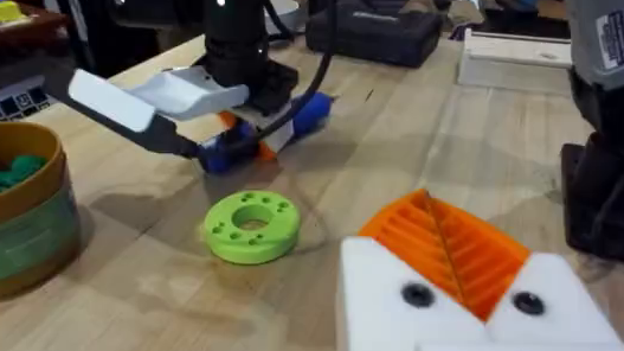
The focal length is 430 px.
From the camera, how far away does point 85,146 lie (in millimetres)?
555

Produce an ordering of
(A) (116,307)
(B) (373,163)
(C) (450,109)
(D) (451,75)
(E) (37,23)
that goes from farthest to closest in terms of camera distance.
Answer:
1. (E) (37,23)
2. (D) (451,75)
3. (C) (450,109)
4. (B) (373,163)
5. (A) (116,307)

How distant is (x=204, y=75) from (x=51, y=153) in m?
0.154

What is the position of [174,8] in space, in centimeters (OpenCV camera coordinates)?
(-11.8, -14.3, 37.8)

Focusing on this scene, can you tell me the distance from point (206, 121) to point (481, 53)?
0.448 meters

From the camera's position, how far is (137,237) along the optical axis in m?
0.415

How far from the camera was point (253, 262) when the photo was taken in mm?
380

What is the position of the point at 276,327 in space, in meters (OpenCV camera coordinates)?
(-0.027, 0.118, 0.331)

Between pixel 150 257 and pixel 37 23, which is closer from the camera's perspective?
pixel 150 257

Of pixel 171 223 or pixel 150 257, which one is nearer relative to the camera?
pixel 150 257

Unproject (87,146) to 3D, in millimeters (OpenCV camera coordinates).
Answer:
(-285, -37, 555)

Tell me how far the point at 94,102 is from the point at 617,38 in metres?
0.411

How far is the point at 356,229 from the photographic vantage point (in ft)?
1.392

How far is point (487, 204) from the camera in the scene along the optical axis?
45.9 cm

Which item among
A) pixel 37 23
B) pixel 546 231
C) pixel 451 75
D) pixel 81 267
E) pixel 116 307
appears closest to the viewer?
pixel 116 307

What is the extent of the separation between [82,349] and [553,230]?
432mm

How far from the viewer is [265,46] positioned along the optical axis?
409 mm

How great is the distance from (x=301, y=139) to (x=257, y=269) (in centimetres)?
23.3

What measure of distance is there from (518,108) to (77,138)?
0.627m

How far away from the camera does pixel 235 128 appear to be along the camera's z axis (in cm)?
51.0

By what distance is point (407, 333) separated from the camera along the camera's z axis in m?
0.097

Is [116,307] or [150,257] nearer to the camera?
[116,307]

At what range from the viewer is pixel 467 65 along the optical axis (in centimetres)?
71.1
